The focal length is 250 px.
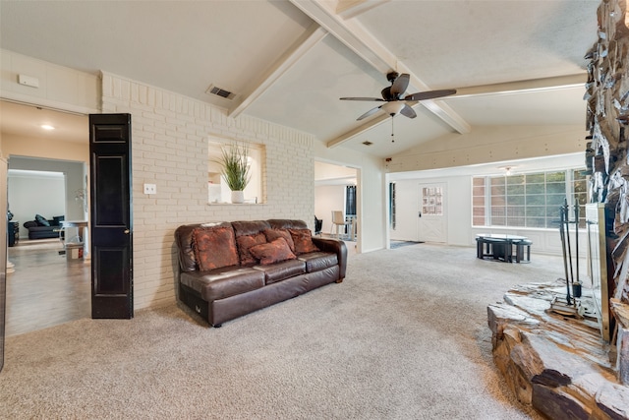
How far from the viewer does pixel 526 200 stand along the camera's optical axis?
6.66 meters

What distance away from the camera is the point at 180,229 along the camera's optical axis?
300cm

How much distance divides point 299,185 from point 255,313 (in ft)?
8.44

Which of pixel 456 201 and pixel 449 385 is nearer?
pixel 449 385

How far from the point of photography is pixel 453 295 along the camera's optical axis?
3256 mm

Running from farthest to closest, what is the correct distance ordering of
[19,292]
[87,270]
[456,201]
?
[456,201], [87,270], [19,292]

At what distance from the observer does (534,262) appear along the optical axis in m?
5.27

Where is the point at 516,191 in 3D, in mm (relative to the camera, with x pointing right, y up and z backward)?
(5512, 510, -6816)

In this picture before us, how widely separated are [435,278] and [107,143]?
473 centimetres

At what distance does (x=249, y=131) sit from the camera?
399cm

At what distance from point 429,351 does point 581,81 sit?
12.0 ft

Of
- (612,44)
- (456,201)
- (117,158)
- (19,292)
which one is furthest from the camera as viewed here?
(456,201)

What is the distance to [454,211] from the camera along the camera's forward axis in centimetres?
762

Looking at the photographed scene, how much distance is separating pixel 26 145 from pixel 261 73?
540 centimetres

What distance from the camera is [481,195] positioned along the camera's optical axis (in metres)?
7.35

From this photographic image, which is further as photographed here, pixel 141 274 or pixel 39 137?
pixel 39 137

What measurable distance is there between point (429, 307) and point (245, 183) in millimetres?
3040

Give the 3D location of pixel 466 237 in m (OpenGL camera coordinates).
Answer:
(4.49, -0.81, -7.39)

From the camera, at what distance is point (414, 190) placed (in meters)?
8.45

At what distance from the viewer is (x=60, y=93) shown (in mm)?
2545

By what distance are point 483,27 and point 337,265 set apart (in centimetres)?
317

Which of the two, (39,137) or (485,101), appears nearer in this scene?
(485,101)

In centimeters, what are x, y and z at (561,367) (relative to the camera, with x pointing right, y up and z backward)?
(132, -84, -134)
